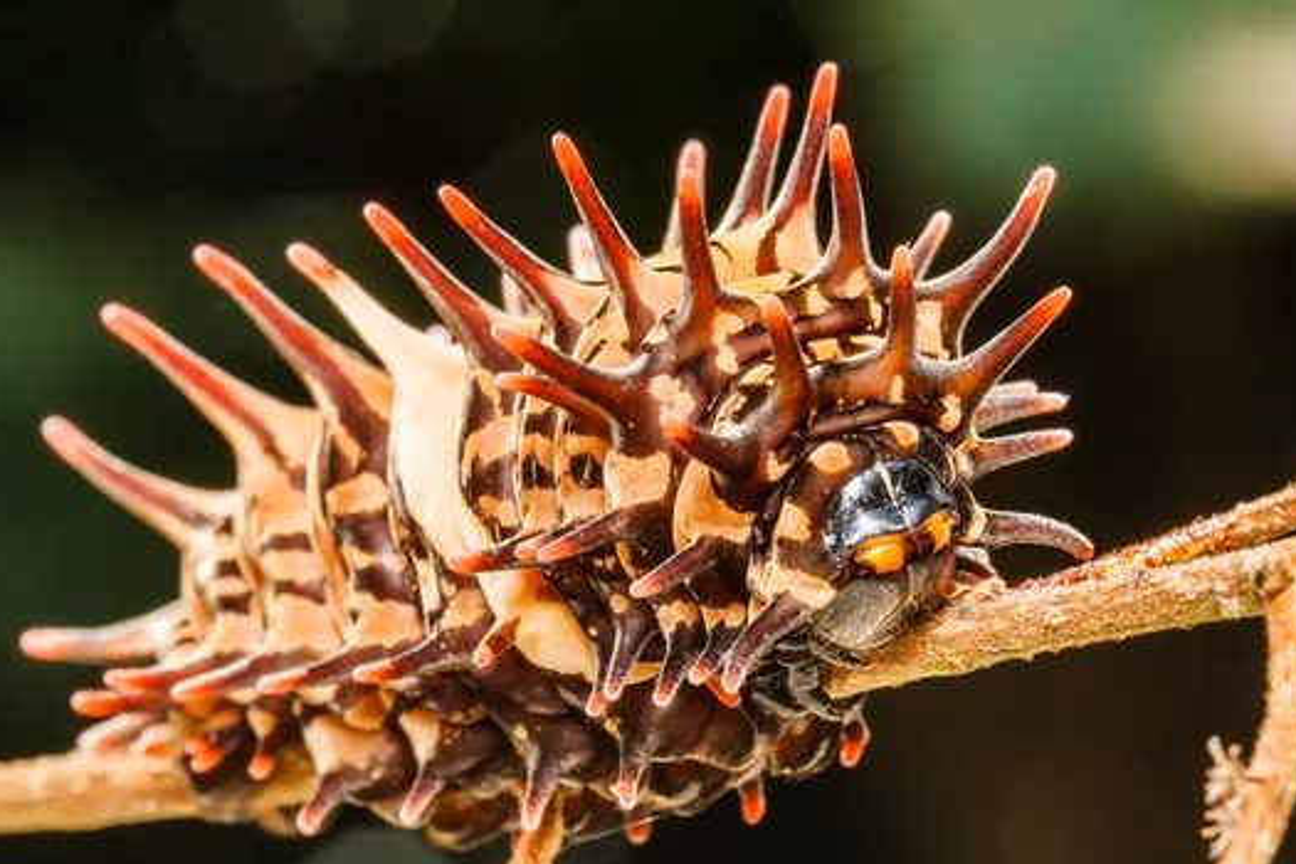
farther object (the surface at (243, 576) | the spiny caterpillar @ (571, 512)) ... the surface at (243, 576)
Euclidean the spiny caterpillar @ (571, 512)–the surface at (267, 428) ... 2.8 cm
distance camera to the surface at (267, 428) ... 12.3 cm
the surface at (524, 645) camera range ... 10.5 cm
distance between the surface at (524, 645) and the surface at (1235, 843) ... 3.6 cm
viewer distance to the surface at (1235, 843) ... 8.0 cm
